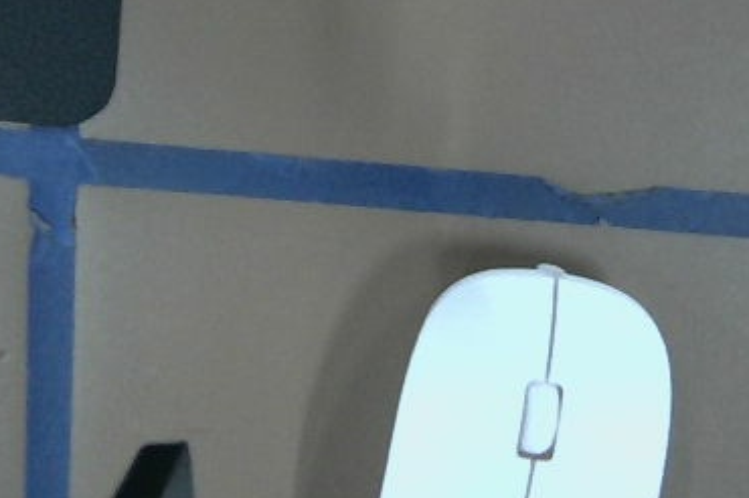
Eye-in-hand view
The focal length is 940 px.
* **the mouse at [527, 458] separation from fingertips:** 4 centimetres
